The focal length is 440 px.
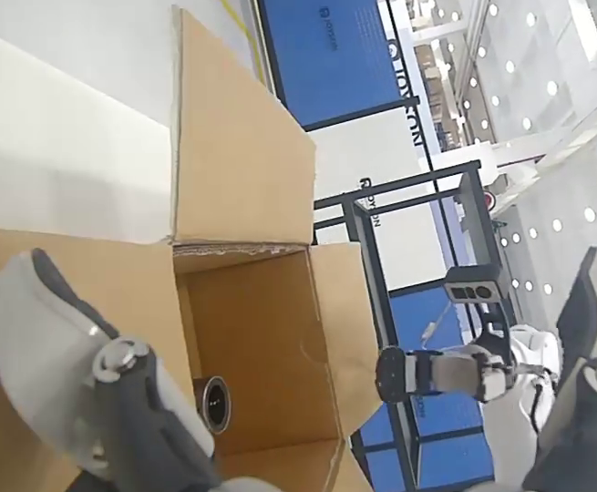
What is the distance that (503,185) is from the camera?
5.727 m

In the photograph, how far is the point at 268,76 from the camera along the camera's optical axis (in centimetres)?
343.7

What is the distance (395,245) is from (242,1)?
6.935ft

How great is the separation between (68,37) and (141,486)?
1613 mm

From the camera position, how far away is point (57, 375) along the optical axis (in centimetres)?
8.9

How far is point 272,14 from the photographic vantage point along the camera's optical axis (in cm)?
342.5

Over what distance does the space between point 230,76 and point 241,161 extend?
0.052 metres

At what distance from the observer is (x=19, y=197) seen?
34.3 cm

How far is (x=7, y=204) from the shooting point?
1.088 feet

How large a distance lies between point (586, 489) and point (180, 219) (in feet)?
0.638

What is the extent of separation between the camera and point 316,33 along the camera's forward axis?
3.312m

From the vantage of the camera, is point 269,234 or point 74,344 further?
point 269,234

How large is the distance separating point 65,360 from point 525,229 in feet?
21.301

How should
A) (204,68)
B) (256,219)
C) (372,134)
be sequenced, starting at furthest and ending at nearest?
(372,134), (256,219), (204,68)

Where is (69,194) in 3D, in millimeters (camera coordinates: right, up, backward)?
(-190, 43, -394)

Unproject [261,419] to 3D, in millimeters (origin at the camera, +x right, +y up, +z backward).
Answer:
(-36, -167, -435)

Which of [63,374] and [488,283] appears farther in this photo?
[488,283]

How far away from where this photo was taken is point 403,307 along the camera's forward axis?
296.7 centimetres

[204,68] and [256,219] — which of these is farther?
[256,219]

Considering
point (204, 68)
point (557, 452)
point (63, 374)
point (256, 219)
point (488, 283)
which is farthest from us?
point (488, 283)

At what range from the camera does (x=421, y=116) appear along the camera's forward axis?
309.1 cm

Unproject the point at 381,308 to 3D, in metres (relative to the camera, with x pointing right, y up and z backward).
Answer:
(0.250, -0.190, -1.315)

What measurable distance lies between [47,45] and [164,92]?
626 mm
